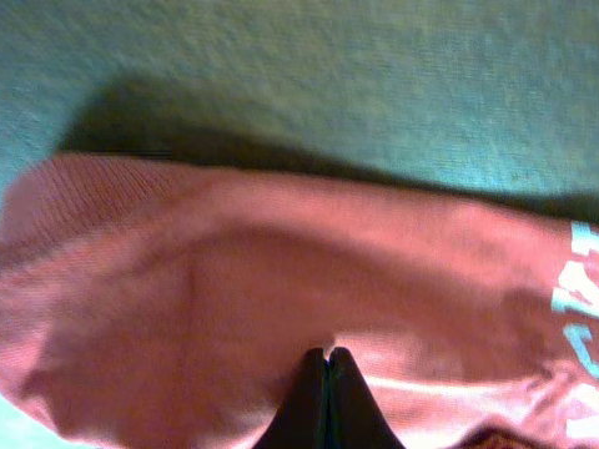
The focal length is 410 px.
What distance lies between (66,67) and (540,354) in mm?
163

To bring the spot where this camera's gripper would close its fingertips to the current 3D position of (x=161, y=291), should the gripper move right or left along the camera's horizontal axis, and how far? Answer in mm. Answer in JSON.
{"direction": "left", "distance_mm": 43}

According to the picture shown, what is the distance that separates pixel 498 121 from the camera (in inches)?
4.25

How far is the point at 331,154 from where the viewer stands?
11.2 centimetres

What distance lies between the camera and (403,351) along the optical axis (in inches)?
4.78

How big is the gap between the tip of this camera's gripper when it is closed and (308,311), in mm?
22

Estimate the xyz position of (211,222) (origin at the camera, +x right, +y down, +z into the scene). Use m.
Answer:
(-0.023, 0.000, 0.108)

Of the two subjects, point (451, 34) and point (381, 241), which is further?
point (381, 241)

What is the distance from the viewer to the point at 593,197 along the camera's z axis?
122mm

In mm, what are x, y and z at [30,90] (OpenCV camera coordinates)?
(-64, -32, 102)

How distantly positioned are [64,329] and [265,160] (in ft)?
0.217

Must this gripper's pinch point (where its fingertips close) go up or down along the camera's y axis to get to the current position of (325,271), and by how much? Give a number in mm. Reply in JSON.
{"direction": "up", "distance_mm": 21}

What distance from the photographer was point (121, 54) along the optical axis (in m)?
0.098

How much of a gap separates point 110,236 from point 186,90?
4.0cm

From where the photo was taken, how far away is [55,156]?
0.100m

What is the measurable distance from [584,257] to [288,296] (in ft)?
0.318

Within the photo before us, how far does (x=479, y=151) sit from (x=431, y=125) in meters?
0.017

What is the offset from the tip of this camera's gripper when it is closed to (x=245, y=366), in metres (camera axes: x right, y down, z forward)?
(-0.022, 0.004, 0.015)

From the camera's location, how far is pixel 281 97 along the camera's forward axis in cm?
10.4

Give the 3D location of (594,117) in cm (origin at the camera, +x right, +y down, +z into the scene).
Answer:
(8.4, -3.0, 10.8)

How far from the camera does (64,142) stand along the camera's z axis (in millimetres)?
109

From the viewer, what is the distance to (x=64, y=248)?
3.99 inches

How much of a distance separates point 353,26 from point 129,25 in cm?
5.1
